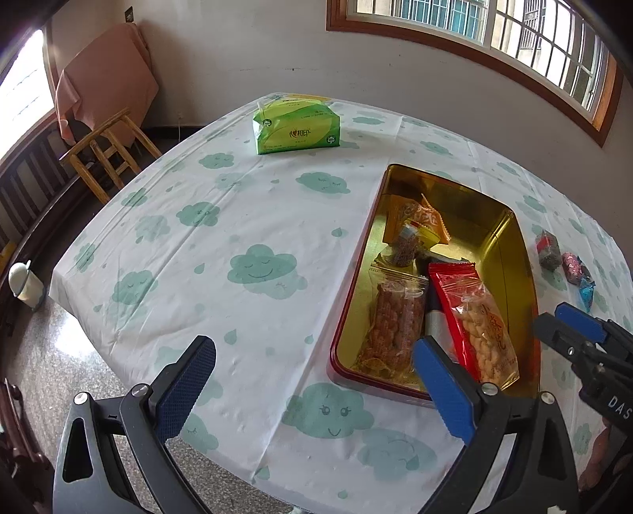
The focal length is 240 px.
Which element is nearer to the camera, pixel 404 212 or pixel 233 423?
pixel 233 423

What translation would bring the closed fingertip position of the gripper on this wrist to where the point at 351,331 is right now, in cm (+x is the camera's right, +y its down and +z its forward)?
(3.2, 1.9, 7.2)

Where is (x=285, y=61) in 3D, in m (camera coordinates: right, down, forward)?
(-0.162, -1.142, 0.974)

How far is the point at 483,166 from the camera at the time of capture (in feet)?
1.231

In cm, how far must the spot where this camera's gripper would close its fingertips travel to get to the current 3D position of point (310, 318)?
7.4

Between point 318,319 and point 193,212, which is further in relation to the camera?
point 193,212

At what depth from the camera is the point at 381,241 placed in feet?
0.820

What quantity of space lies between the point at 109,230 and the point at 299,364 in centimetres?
33.6

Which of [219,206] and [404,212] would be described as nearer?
[404,212]

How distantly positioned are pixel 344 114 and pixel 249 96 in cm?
116.7

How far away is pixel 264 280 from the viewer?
0.738 ft

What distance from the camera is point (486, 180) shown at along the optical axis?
34.4cm

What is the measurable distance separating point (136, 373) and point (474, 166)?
0.592 metres

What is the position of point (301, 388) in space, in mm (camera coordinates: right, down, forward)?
(-10, 92, 171)

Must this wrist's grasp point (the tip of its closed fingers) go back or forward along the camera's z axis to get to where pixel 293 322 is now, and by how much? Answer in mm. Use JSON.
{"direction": "forward", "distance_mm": 72}

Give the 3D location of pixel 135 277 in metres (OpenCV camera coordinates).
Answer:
(-0.204, 0.010, 0.223)

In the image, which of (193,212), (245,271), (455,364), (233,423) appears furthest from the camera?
(193,212)

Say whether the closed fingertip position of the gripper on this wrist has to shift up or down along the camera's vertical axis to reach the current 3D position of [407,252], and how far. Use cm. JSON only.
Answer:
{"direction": "up", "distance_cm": 5.0}

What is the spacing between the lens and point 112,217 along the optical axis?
283 mm

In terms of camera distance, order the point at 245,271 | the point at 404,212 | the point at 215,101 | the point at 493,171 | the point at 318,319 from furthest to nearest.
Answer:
the point at 215,101 → the point at 493,171 → the point at 404,212 → the point at 245,271 → the point at 318,319

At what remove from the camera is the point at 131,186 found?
1.072 ft

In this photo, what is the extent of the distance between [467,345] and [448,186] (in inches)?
7.43

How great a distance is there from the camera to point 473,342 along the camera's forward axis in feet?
0.482

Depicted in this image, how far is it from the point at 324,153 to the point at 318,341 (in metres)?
0.289

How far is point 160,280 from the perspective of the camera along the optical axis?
0.222 metres

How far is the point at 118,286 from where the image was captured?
21.6cm

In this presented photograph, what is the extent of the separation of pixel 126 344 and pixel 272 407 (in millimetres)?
158
